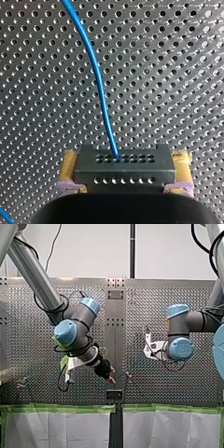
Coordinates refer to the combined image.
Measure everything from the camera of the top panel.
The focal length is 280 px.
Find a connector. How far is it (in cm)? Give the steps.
Location: (124, 174)
Edge pixels: (75, 168), (175, 168)
Span in the image = 175 − 75 = 100 px
True span ≈ 4.0 cm
Depth = focal length × true span / span in the image = 280 × 4.0 / 100 = 11.2 cm
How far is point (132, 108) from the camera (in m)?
0.451
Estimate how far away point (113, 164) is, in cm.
11.5
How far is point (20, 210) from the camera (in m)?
0.594
